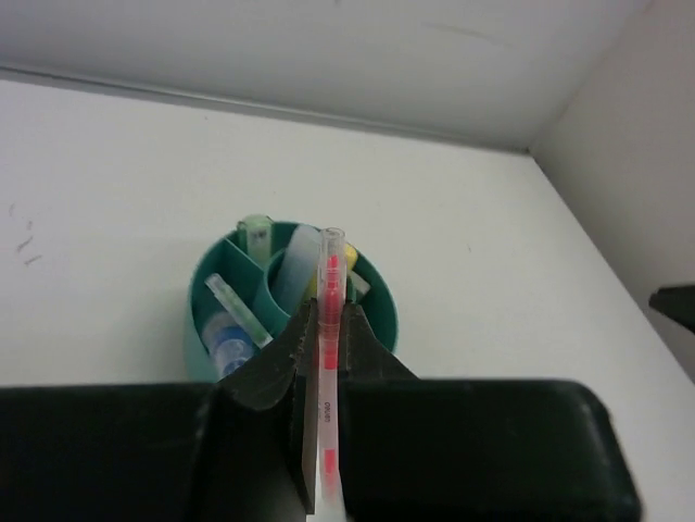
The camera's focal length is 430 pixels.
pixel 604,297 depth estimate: 61.5 cm
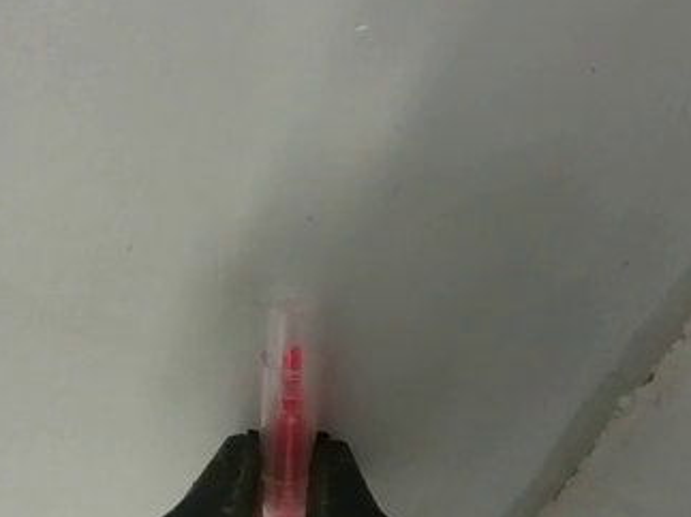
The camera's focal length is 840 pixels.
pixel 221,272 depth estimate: 13.5 cm
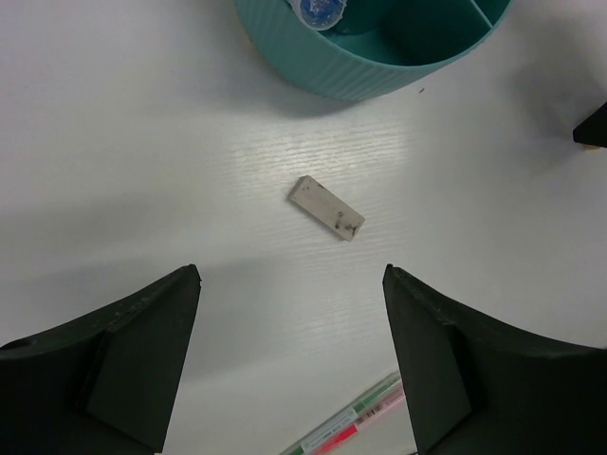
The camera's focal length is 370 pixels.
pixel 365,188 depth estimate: 27.8 cm
